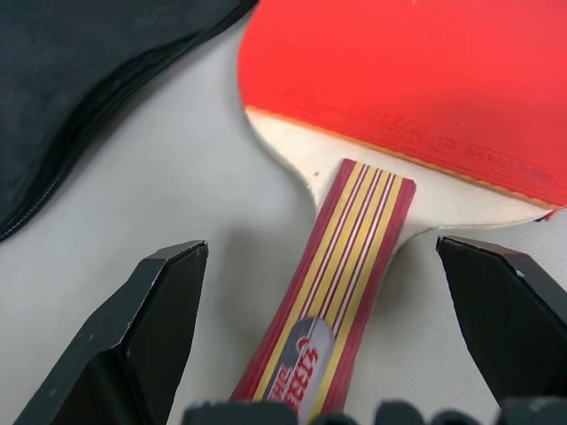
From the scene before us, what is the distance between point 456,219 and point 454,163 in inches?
0.82

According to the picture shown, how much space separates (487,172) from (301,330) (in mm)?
86

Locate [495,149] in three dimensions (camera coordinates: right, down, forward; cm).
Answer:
(7.8, -2.3, 12.5)

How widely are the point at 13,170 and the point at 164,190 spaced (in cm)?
6.9

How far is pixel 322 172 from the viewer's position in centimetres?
12.9

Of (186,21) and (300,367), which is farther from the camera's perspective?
(186,21)

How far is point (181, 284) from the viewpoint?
3.20 inches

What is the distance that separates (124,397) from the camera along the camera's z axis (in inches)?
2.37

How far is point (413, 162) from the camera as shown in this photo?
0.127 metres

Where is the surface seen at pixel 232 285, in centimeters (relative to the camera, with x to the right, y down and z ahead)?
(-1.7, 2.6, 12.6)

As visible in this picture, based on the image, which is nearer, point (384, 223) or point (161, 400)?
point (161, 400)

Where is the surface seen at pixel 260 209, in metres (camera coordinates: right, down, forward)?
(-0.007, -0.001, 0.139)

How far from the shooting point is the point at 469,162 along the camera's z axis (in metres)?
0.124

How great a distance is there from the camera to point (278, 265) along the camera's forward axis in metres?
0.129

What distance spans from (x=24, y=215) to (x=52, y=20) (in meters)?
0.109

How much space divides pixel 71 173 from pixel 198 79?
73 mm

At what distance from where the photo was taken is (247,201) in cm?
14.1

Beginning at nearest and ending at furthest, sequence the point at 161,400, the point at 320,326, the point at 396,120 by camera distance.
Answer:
the point at 161,400 → the point at 320,326 → the point at 396,120

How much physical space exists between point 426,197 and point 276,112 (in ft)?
0.215

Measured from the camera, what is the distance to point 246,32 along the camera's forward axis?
15.6cm

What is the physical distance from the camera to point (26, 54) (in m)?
0.176

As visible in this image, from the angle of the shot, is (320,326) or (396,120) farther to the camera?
(396,120)

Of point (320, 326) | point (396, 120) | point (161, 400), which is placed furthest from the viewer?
point (396, 120)
